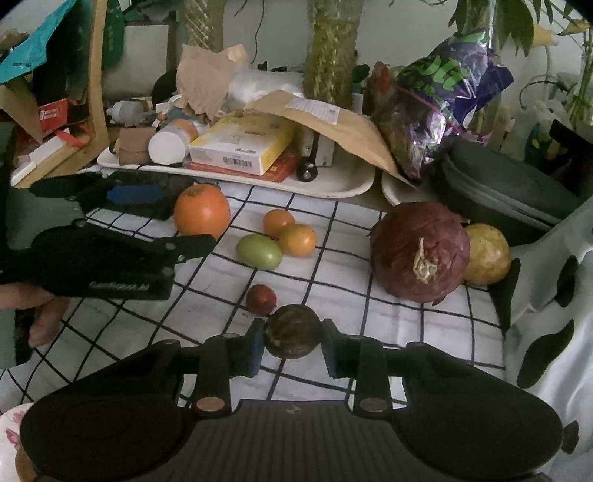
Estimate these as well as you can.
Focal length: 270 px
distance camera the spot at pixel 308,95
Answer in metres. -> 0.354 m
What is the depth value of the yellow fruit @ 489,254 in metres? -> 0.188 m
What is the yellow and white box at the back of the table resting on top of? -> A reddish-orange box
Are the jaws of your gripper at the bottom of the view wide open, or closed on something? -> Closed on something
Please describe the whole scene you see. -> A table covered with a white cloth with a black grid pattern holds several round fruits and vegetables, including a large red-purple one. Behind them is a cluttered white tray with boxes and paper, next to a shiny purple bag and a dark case. A black gripper at the bottom holds a small dark round item, and another black device is held by a hand at the left.
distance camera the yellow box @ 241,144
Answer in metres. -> 0.309 m
